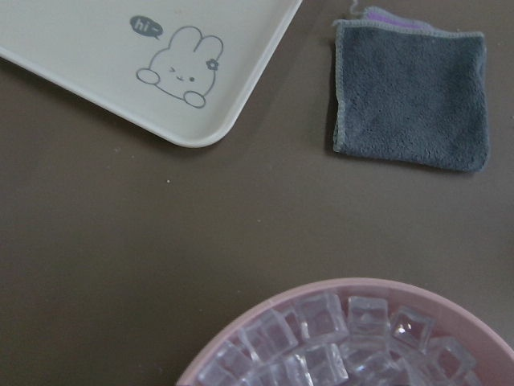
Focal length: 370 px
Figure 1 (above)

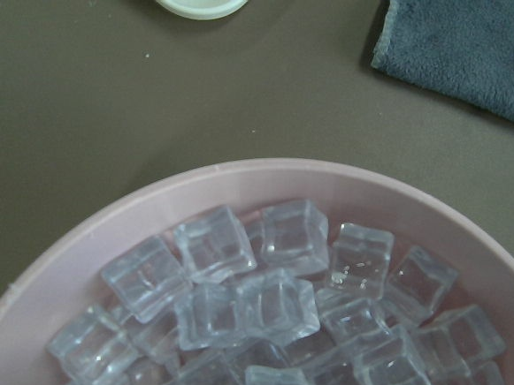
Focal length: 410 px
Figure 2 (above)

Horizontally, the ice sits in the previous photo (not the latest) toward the right.
